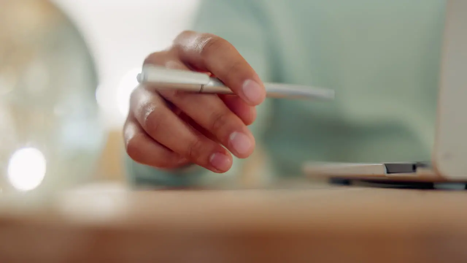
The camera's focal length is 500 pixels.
How much further away from here is the point at (189,127) than the point at (356,222)? Answer in a sentence.
The point at (189,127) sits 173 millimetres further back.
Could you estimate how far the silver pen is from the camera? Answer in a sentence.
The camera is 344 millimetres from the silver pen.
Camera distance of the point at (182,58)? Answer in a sentence.
The point at (182,58) sits about 374 millimetres away.
What depth does the camera see the point at (204,105) at? Answer in a sentence.
The point at (204,105) sits about 361 millimetres away.
